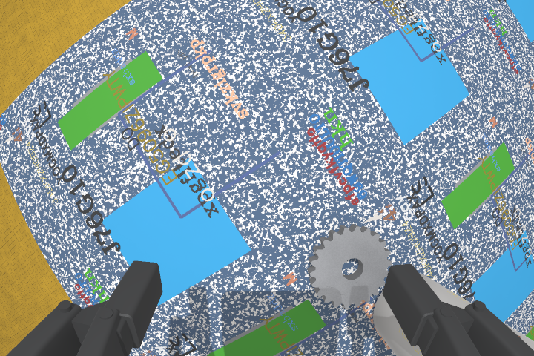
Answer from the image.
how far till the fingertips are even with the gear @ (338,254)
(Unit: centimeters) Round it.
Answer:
6
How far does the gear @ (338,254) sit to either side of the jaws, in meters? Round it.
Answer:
right 0.04
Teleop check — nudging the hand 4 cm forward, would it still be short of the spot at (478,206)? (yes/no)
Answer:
yes
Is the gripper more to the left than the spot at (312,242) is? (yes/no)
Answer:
yes
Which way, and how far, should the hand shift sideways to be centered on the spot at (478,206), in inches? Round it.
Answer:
right 6
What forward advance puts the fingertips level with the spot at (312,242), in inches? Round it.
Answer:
3
